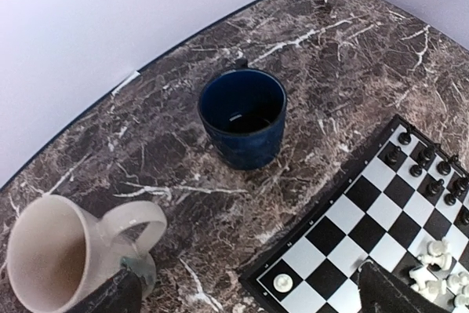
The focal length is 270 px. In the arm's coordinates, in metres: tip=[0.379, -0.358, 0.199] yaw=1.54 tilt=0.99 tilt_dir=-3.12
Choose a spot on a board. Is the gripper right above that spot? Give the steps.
Board: at (380, 216)
Spot straight below the gripper: (263, 292)
Offset right in the image: about 0.128 m
Offset up in the image: about 0.066 m
Image right, in the arm's axes = (cos(yaw), sin(yaw)) = (cos(1.54), sin(1.54)) = (0.031, 1.000)
Image up, in the arm's axes = (-sin(yaw), cos(yaw)) = (-1.000, 0.031)
Move = offset right * image right + offset up * image up = 0.128 * (0.031, 1.000) + 0.066 * (-1.000, 0.031) = (-0.062, 0.130) m
New position = tip + move = (0.379, -0.358) + (-0.062, 0.130) = (0.317, -0.228) m
Distance to move = sqrt((-0.062)^2 + 0.130^2) = 0.144 m
Lined up (within 0.02 m)? 0.144 >= 0.02, so no
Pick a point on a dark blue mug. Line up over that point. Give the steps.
Dark blue mug: at (243, 103)
Spot straight below the gripper: (263, 292)
Offset right in the image: about -0.015 m
Offset up in the image: about 0.208 m
Image right, in the arm's axes = (cos(yaw), sin(yaw)) = (cos(1.54), sin(1.54)) = (0.031, 1.000)
Image up, in the arm's axes = (-sin(yaw), cos(yaw)) = (-1.000, 0.031)
Move = offset right * image right + offset up * image up = -0.015 * (0.031, 1.000) + 0.208 * (-1.000, 0.031) = (-0.208, -0.009) m
New position = tip + move = (0.379, -0.358) + (-0.208, -0.009) = (0.171, -0.367) m
Distance to move = sqrt((-0.208)^2 + (-0.009)^2) = 0.208 m
Lined up before the move (within 0.02 m)? 0.208 >= 0.02, so no
